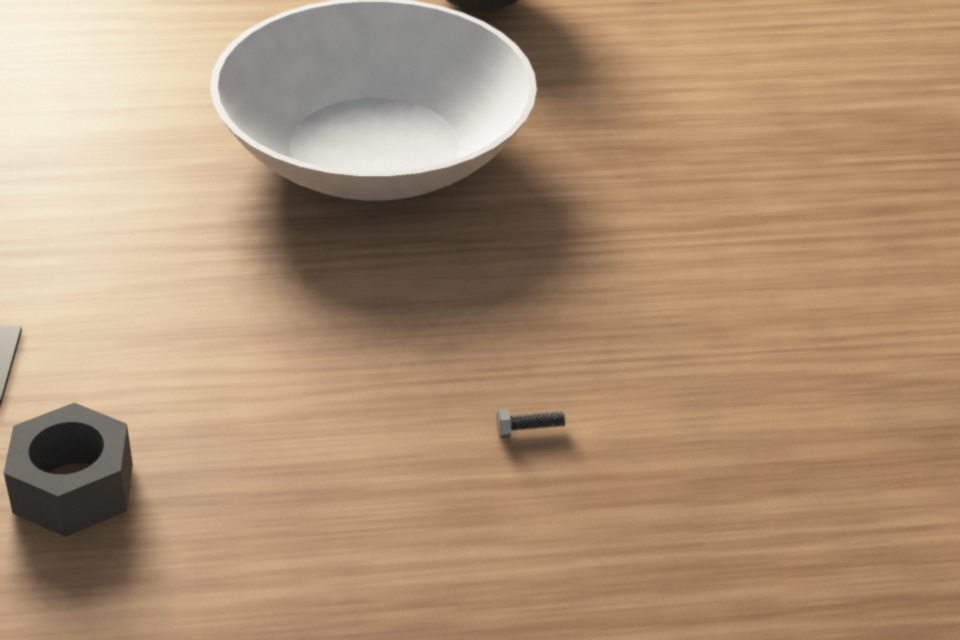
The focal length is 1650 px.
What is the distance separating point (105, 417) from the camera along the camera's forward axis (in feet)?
1.866

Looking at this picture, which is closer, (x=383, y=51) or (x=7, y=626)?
(x=7, y=626)

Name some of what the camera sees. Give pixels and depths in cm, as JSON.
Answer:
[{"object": "bowl", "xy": [373, 96], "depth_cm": 75.4}]

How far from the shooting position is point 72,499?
545mm

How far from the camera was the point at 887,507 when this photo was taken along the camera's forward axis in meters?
0.578

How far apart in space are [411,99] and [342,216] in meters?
0.087

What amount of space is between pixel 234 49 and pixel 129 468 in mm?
226

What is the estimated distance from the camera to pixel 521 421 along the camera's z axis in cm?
59.5

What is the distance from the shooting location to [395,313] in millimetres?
647

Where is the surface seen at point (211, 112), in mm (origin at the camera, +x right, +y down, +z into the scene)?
(-122, -94, 748)

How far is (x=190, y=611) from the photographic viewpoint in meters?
0.532

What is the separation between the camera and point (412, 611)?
1.757ft

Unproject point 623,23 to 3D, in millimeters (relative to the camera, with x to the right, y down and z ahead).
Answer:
(71, -148, 820)

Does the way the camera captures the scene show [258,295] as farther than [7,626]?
Yes

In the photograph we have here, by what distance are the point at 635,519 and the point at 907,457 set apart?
0.107 meters

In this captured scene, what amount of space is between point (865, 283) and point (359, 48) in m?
0.254

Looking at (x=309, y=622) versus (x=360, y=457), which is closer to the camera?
(x=309, y=622)

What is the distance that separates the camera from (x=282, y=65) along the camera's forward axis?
741 millimetres
